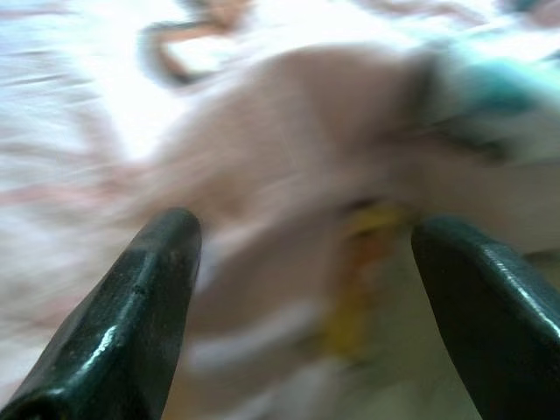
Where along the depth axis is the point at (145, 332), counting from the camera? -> 62 mm.
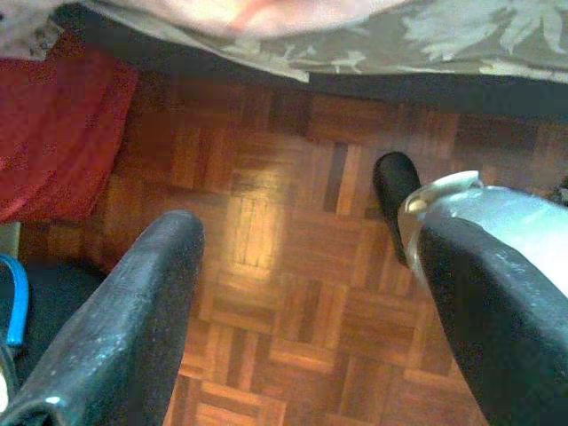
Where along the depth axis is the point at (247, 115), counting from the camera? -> 673 mm.
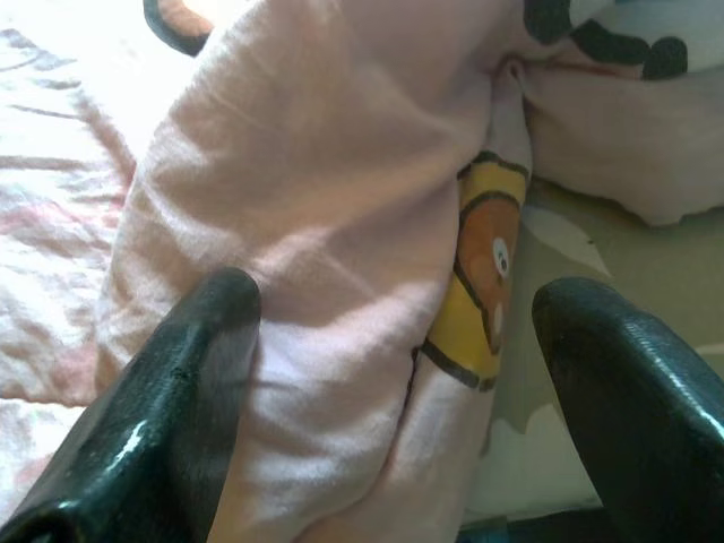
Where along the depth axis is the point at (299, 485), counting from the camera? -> 102 mm.
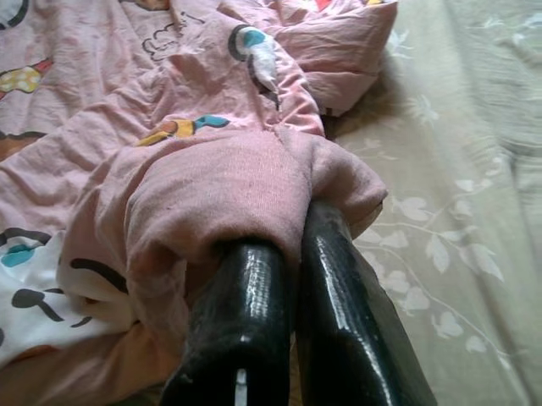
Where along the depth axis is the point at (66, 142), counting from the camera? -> 359 mm.
